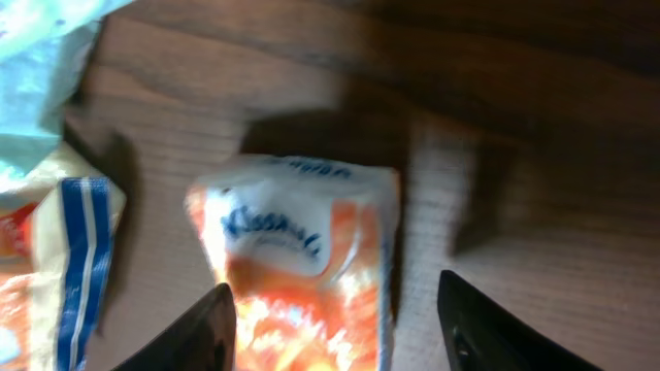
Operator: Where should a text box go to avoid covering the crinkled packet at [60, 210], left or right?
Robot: right
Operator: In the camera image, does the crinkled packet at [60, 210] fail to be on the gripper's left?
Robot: no
